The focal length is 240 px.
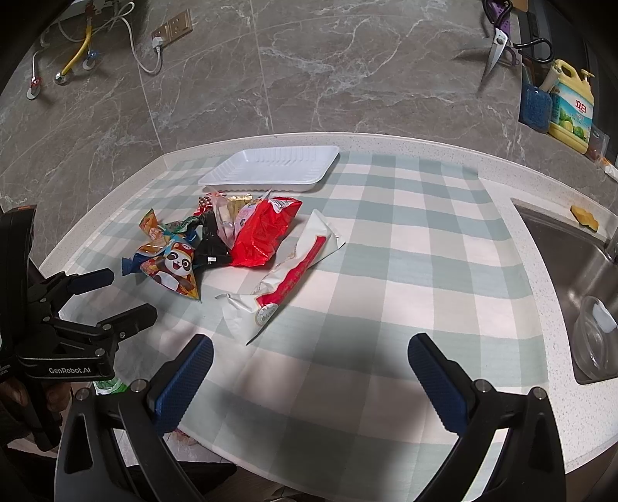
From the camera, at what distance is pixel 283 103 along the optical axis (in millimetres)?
468

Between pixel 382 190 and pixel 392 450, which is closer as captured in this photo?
pixel 392 450

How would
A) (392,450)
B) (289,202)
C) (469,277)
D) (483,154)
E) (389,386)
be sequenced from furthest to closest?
(483,154)
(289,202)
(469,277)
(389,386)
(392,450)

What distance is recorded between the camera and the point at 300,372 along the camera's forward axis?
0.610 ft

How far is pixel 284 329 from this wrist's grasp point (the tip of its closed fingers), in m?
0.096

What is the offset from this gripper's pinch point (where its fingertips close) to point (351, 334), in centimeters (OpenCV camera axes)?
(3.7, 2.6, 7.8)

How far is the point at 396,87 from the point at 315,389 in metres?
0.538

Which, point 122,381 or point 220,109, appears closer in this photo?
point 122,381

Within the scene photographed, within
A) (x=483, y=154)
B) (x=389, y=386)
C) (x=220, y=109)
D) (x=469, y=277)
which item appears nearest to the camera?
(x=389, y=386)

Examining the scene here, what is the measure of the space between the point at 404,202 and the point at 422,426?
12.53 inches

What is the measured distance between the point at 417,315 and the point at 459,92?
46.5cm

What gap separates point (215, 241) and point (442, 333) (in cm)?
28.7

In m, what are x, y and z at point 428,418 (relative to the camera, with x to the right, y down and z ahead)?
(0.094, 0.120, 0.140)

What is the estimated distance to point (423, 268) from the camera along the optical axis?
0.250 m

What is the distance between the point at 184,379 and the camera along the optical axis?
0.246ft

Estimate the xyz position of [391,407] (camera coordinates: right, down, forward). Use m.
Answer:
(0.064, 0.111, 0.153)

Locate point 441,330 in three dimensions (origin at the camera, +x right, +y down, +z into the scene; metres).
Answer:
(0.125, 0.062, 0.194)

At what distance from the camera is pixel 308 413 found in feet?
0.523

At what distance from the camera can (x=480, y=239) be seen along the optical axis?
0.887ft

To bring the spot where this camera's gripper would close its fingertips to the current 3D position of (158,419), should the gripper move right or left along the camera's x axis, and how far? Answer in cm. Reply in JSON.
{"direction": "left", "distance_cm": 5.1}

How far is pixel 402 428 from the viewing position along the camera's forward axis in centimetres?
13.9

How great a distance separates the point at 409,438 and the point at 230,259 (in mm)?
272

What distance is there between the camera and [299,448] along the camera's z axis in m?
0.139

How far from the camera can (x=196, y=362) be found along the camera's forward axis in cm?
8.7

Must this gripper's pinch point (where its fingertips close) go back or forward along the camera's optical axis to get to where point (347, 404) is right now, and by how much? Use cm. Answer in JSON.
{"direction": "forward", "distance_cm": 3.2}

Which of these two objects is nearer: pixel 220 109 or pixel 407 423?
pixel 407 423

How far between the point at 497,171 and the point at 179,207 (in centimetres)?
71.9
